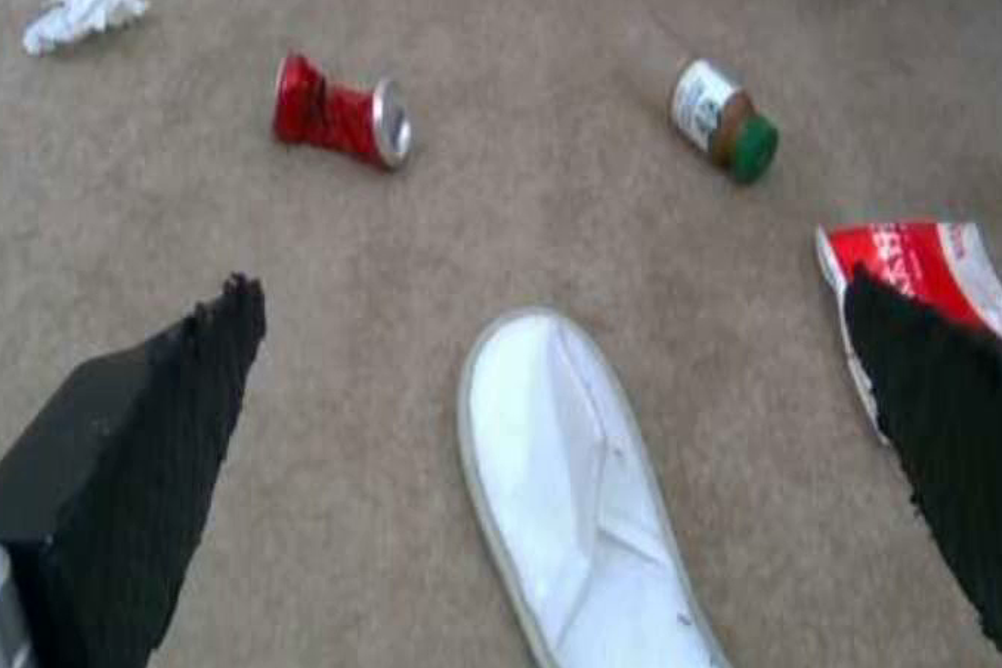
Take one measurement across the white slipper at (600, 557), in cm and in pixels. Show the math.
Actual size: about 9.5 cm
Opposite edges: (510, 594), (670, 529)
Size in the image = sqrt((670 - 510)^2 + (594 - 529)^2) = 173 px
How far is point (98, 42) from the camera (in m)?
0.685
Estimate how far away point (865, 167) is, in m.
0.658
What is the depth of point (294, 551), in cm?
39.8
